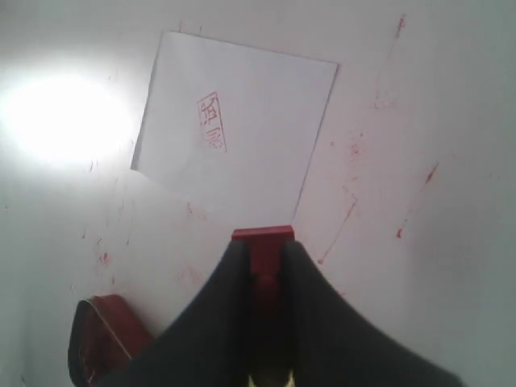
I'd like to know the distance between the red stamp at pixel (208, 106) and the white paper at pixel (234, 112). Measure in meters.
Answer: 0.023
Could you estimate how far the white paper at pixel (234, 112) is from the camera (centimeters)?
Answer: 23.9
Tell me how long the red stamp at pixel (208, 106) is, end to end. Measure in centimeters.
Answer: 3.4
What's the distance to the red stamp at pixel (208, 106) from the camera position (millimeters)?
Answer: 253
